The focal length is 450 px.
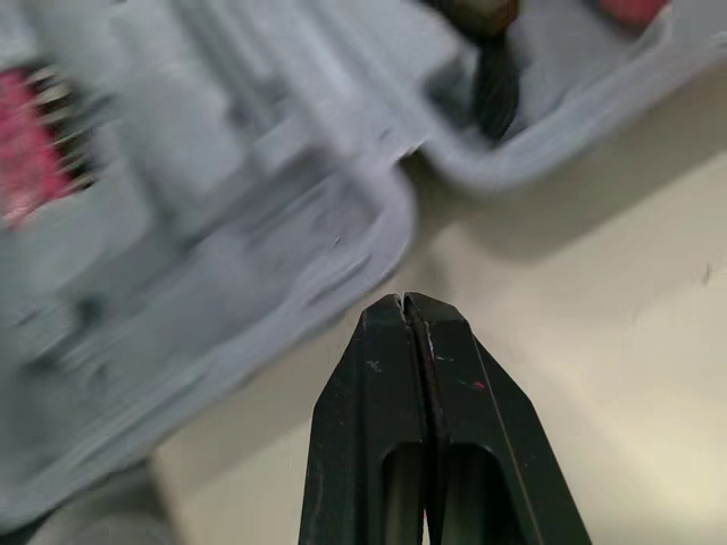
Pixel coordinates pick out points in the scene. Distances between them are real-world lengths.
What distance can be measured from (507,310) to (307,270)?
0.046 metres

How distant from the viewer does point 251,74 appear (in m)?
0.109

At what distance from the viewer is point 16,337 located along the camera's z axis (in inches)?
4.56

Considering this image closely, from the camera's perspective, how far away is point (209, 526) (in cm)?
10.4

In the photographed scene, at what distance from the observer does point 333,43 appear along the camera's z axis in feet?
0.337

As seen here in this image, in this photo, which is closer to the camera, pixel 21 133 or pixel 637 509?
pixel 637 509

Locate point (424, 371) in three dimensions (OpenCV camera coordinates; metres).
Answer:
(0.009, 0.015, 0.068)

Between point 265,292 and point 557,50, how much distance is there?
8.2 cm

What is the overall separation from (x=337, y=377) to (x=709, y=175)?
9.2 centimetres

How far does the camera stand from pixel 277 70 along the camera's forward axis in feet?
0.352

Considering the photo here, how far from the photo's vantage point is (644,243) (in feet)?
0.323

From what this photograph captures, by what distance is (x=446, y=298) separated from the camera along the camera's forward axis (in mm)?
104

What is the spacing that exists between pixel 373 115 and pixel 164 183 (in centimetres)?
5.5

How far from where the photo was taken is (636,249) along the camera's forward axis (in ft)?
0.323

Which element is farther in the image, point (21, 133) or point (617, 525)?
point (21, 133)

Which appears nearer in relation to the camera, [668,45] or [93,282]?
[668,45]

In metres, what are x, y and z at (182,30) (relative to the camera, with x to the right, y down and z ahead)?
(-0.049, -0.064, 0.118)

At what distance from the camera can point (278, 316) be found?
0.093 m

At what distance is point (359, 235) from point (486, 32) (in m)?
0.054

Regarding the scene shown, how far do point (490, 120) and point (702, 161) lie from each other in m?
0.049

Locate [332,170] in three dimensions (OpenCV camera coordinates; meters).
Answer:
(-0.008, -0.023, 0.103)
